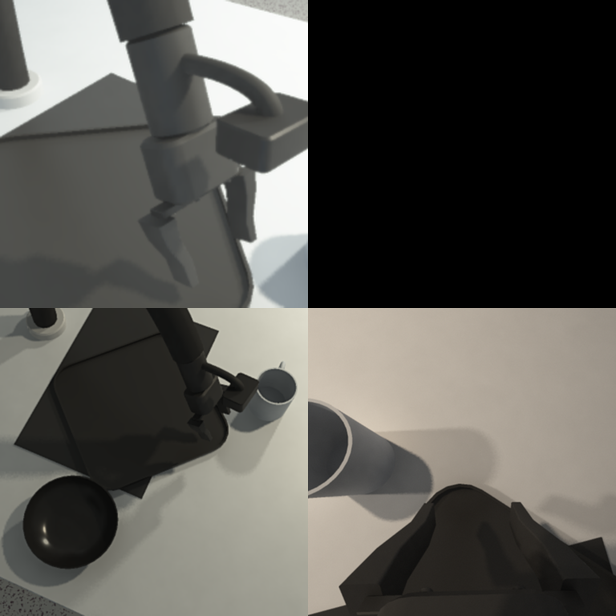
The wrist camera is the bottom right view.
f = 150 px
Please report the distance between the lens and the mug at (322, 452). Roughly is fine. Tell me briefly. 20 centimeters or so.
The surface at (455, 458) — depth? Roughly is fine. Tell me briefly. The surface at (455, 458) sits about 21 centimeters away.
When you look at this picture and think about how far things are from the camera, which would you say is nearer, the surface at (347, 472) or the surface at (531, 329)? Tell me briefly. The surface at (347, 472), it seems.
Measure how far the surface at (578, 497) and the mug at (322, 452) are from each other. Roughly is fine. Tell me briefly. About 35 centimeters.
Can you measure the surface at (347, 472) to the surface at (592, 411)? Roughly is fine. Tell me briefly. Close to 34 centimeters.
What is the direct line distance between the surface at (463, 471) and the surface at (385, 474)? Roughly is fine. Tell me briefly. Around 10 centimeters.
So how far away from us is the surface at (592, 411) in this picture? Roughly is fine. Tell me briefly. The surface at (592, 411) sits about 22 centimeters away.
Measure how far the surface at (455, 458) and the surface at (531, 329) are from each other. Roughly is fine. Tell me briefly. Around 27 centimeters, point to point.
